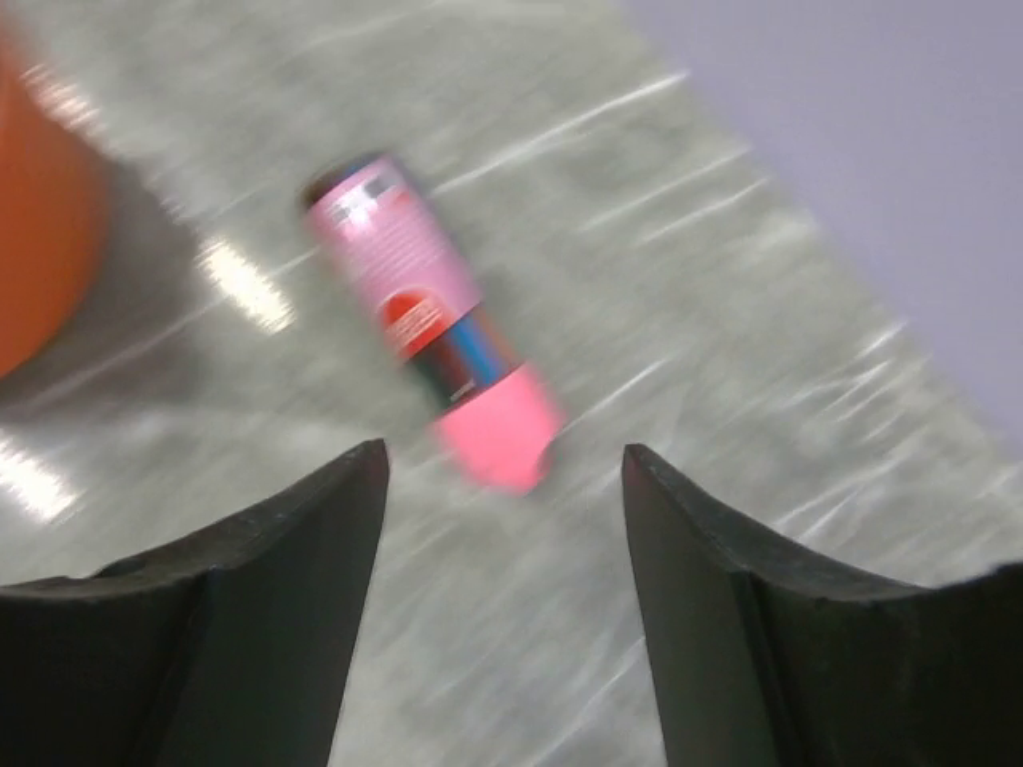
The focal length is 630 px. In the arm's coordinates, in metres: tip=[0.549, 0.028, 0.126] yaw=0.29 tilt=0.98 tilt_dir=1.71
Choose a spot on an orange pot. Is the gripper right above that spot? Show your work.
Orange pot: at (51, 176)
Spot straight below the gripper: (462, 451)
Offset right in the image ≈ -0.125 m
Offset up in the image ≈ 0.081 m
Image right, in the arm's axes = (cos(yaw), sin(yaw)) = (cos(0.29), sin(0.29)) = (0.958, 0.286)
Image up, in the arm's axes = (-sin(yaw), cos(yaw)) = (-0.286, 0.958)
Move = offset right × image right + offset up × image up = -0.125 × (0.958, 0.286) + 0.081 × (-0.286, 0.958) = (-0.143, 0.042) m
Target = tip + move = (0.549, 0.028) + (-0.143, 0.042) = (0.406, 0.070) m
Distance to move = √((-0.143)² + 0.042²) = 0.149 m
Lined up (within 0.02 m)? 0.149 ≥ 0.02, so no
